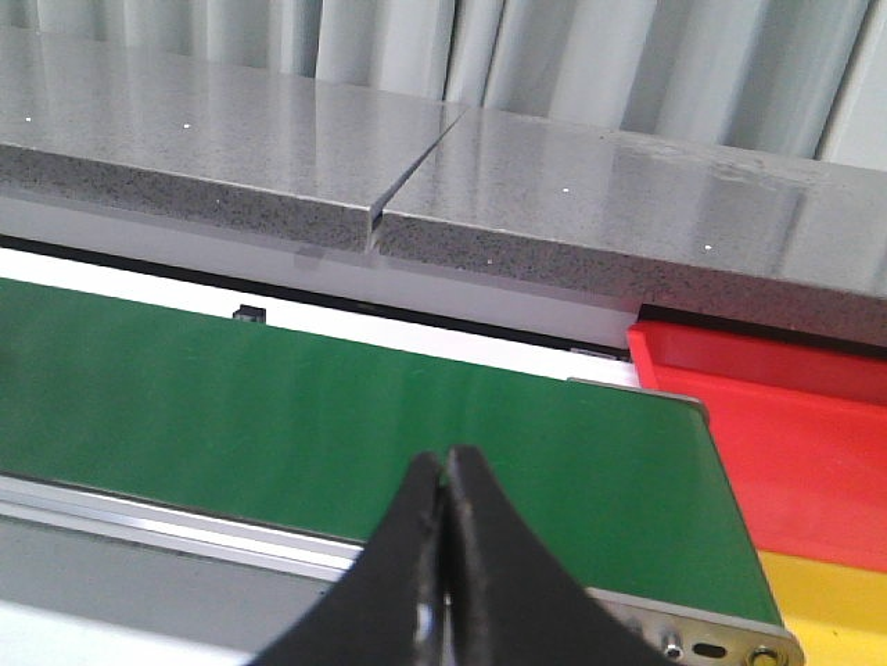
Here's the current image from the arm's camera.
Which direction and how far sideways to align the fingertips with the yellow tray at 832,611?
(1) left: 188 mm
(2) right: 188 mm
2
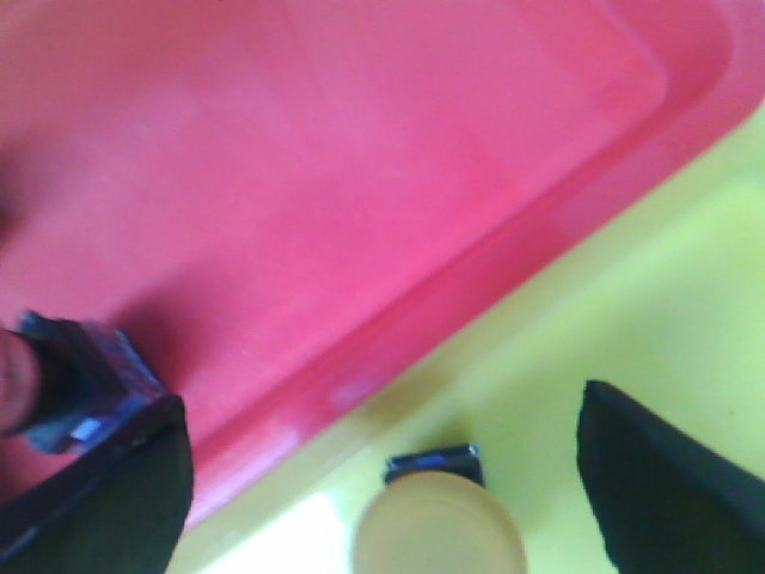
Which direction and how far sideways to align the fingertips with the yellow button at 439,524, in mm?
Right: 10 mm.
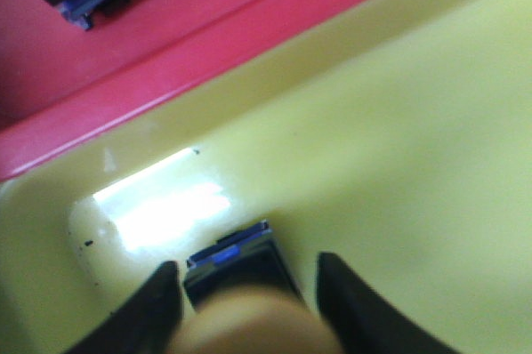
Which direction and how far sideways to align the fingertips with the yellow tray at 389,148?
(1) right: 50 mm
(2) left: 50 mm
1
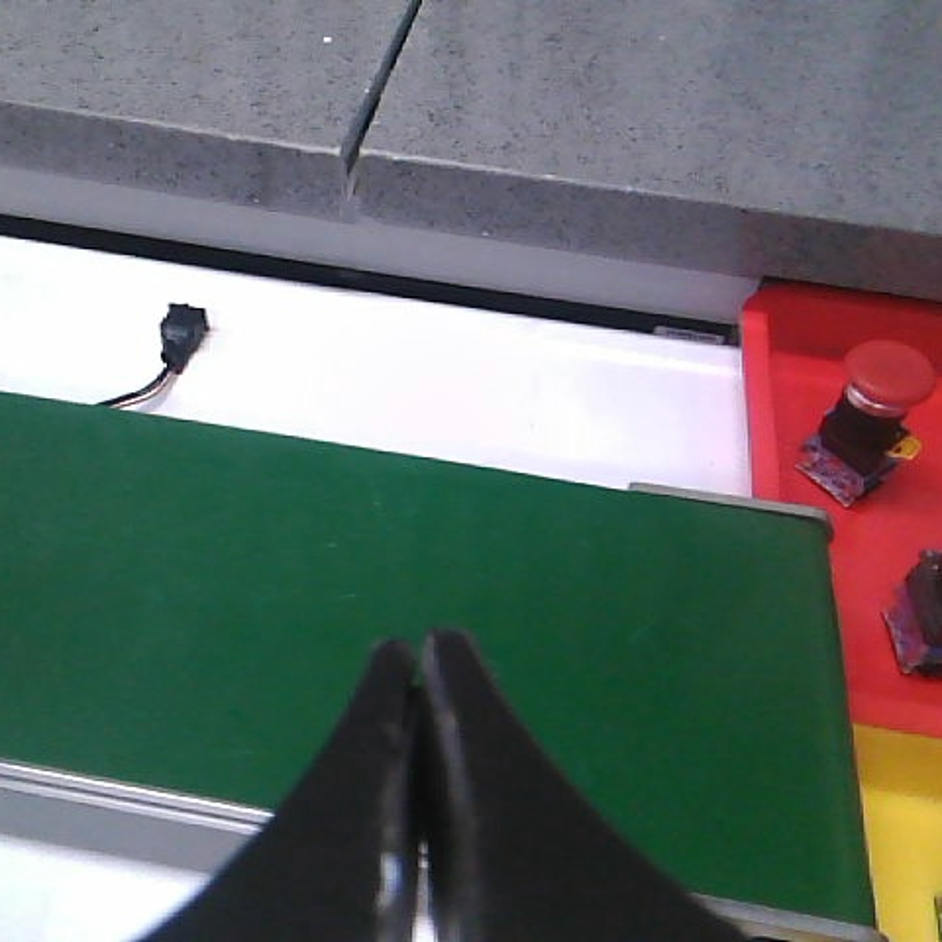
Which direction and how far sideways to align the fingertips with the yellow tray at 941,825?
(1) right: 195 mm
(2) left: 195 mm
1
